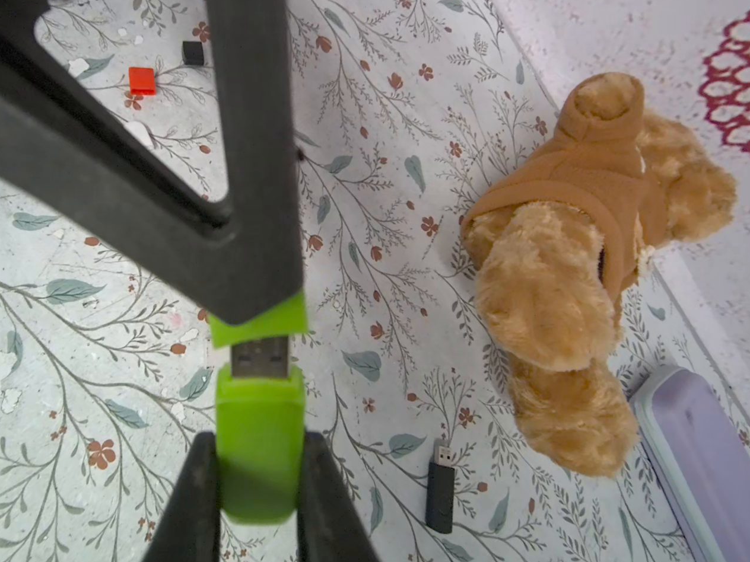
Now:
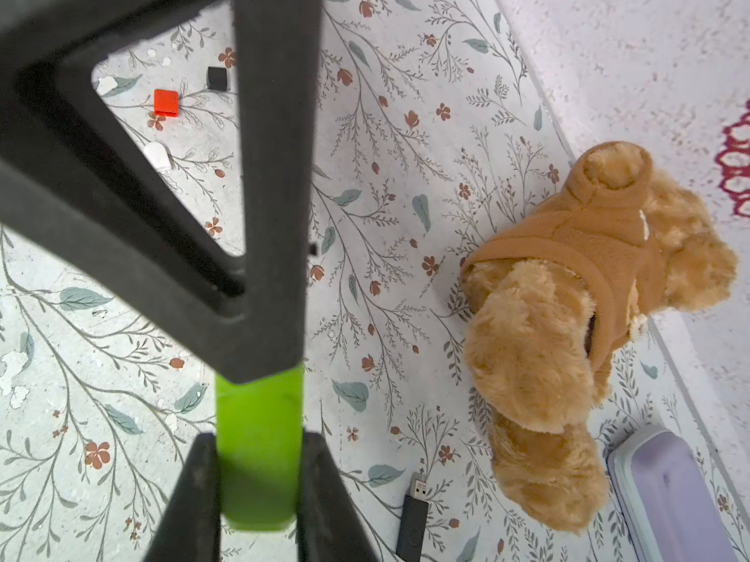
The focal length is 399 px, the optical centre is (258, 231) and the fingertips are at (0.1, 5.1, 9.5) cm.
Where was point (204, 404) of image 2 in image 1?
[210, 389]
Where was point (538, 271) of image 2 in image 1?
[541, 211]
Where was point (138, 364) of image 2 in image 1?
[137, 353]
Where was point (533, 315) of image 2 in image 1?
[544, 251]
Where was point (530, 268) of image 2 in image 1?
[532, 211]
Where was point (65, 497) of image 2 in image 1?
[70, 503]
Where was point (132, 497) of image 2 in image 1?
[143, 495]
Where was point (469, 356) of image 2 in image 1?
[482, 304]
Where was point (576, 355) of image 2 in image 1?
[593, 286]
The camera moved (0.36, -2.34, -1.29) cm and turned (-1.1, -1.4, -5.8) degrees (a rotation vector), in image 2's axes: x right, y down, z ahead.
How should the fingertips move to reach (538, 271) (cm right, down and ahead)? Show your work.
Same point in image 1: (541, 211)
Lens distortion: small, but non-square pixels can throw off triangulation
Depth by eye: about 27.6 cm
Right of the camera: about 19.4 cm
Down from the camera: about 2.6 cm
From the fingertips = (right, down, depth) - fingertips = (19.4, 2.6, 27.6) - (0.1, 5.1, 9.5) = (19.3, -2.5, 18.1) cm
Between the fingers? no
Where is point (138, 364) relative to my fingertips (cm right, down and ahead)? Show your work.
Same point in image 1: (137, 353)
Lens distortion: small
With the camera's turn undone = (137, 353) rotated by (1.1, 1.4, 5.8) degrees = (137, 332)
Disparity in y = 332 - 364 = -32 px
Pixels from centre = 332 - 231 = 101 px
Depth = (focal length * move down - pixels from centre * move ahead) / disparity = (399 * (-2.34) - 101 * (-1.29)) / (-32) = (-933.66 - (-130.29)) / (-32) = -803.37 / (-32) = 25.1 cm
Right of the camera: about -7.6 cm
Down from the camera: about 7.8 cm
From the fingertips = (right, down, depth) - fingertips = (-7.6, 7.8, 25.1) - (0.1, 5.1, 9.5) = (-7.7, 2.7, 15.6) cm
Between the fingers? no
